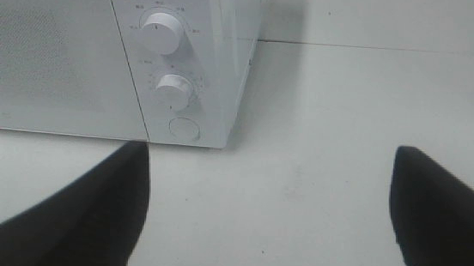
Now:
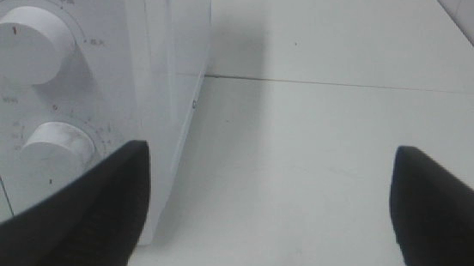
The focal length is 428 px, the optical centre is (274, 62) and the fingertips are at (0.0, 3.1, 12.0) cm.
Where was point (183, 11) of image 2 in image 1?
out of view
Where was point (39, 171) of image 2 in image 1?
[163, 101]
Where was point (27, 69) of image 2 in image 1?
[161, 46]
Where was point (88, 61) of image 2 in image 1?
[190, 41]
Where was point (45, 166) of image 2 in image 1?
[167, 98]
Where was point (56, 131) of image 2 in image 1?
[173, 79]
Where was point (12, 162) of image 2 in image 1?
[148, 96]
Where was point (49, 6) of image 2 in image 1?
[171, 12]
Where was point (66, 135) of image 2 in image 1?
[178, 81]
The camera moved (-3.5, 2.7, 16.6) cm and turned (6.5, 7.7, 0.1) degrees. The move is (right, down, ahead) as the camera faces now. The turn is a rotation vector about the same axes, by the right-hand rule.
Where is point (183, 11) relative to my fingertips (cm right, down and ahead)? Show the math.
In image 1: out of view, so can't triangulate
Estimated depth ≈ 35.6 cm
Right of the camera = (x - centre x) · depth / focal length = (183 - 274) · 35.6 / 428 = -7.6 cm
Down from the camera = (y - centre y) · depth / focal length = (11 - 62) · 35.6 / 428 = -4.2 cm
Offset = (right, down, depth) - fingertips = (-7.6, -4.2, 35.6) - (0.0, 3.1, 12.0) = (-7.6, -7.3, 23.6) cm
Would closing now pinch that exact spot? no
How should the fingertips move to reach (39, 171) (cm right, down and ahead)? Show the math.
In image 1: (163, 101)
Lens distortion: small
Corrected for the turn = (163, 101) rotated by (-6.5, -7.7, -0.1) degrees = (96, 154)
Parallax in x = 96 - 39 = 57 px
Pixels from centre = 96 - 274 = -178 px
Depth = (focal length · move right - pixels from centre · move ahead) / parallax = (428 · (-3.5) - (-178) · 16.6) / 57 = (-1498 - (-2954.8)) / 57 = 1456.8 / 57 = 25.6 cm
Right of the camera ≈ -13.9 cm
Down from the camera ≈ 6.5 cm
Offset = (right, down, depth) - fingertips = (-13.9, 6.5, 25.6) - (0.0, 3.1, 12.0) = (-13.9, 3.4, 13.6) cm
Would closing now pinch that exact spot? no
